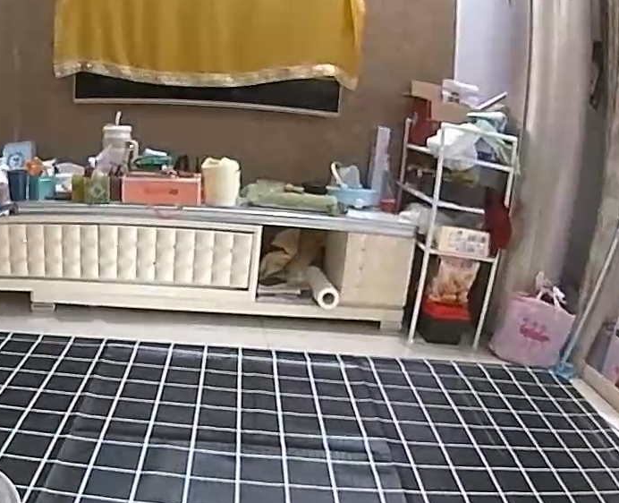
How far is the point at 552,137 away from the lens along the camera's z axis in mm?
1981

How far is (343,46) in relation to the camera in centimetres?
208.0

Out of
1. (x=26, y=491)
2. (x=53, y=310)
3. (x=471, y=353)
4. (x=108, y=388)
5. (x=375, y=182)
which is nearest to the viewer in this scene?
(x=26, y=491)

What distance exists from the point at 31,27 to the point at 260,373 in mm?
1881

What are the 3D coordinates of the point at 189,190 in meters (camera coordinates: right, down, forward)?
(-0.401, -0.213, 1.837)

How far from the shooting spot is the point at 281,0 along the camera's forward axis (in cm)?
198.7

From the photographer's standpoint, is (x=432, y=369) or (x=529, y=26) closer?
(x=432, y=369)

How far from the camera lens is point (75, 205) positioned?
1772 mm

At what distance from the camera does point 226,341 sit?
5.937 ft

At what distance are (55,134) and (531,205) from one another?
1897mm

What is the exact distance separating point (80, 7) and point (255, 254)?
1166 millimetres

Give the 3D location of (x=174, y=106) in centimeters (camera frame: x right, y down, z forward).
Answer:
(-50.0, -58.6, 207.8)

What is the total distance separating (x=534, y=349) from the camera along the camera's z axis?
1.994 m

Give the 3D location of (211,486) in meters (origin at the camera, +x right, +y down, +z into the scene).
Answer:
(-0.091, 0.229, 0.496)

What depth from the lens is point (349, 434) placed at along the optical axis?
63.0 cm

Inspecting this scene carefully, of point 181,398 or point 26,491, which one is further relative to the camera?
point 181,398

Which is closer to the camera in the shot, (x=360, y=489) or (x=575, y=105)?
(x=360, y=489)

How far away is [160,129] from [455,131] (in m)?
1.120

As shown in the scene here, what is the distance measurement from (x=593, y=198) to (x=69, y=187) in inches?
81.01

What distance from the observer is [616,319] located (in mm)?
2125

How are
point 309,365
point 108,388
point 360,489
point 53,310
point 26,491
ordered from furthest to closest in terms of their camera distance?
point 53,310 > point 309,365 > point 108,388 > point 360,489 > point 26,491

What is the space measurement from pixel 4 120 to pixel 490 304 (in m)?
2.095

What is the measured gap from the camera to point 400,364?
0.840 metres
